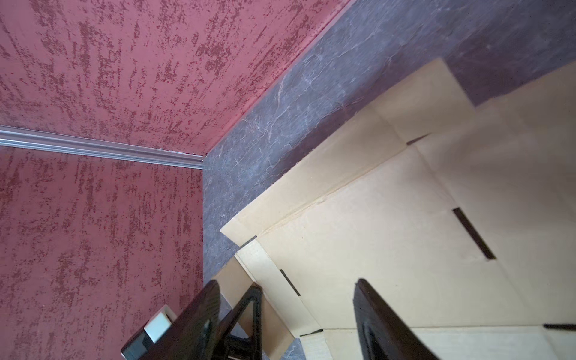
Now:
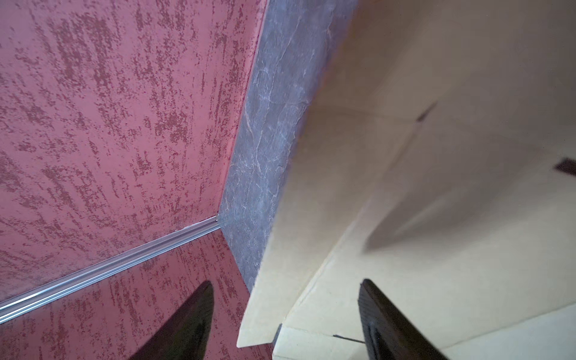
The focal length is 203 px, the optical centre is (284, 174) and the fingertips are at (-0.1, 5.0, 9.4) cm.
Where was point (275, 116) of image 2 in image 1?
[308, 100]
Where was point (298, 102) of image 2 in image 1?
[335, 101]
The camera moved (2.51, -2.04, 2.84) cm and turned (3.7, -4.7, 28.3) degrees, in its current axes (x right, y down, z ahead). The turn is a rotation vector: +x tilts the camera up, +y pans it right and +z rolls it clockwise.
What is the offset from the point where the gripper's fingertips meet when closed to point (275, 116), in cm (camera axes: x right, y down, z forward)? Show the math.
Same point in image 1: (308, 100)
Lens distortion: small, but non-square pixels can throw off triangulation
Depth by eye: about 30.3 cm
Right of the camera: about -1.4 cm
Down from the camera: about -8.2 cm
From the fingertips = (right, down, depth) - fingertips = (-1.4, -8.2, 30.3) - (-0.1, 5.0, 9.4) = (-1.3, -13.2, 20.9) cm
Between the fingers? no
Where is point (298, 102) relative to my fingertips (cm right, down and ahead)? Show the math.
Same point in image 1: (335, 101)
Lens distortion: small, but non-square pixels can throw off triangulation
Depth by eye: about 25.9 cm
Right of the camera: about 1.8 cm
Down from the camera: about -8.6 cm
From the fingertips = (right, down, depth) - fingertips = (1.8, -8.6, 25.9) - (-0.1, 5.0, 9.4) = (1.9, -13.6, 16.5) cm
Between the fingers? no
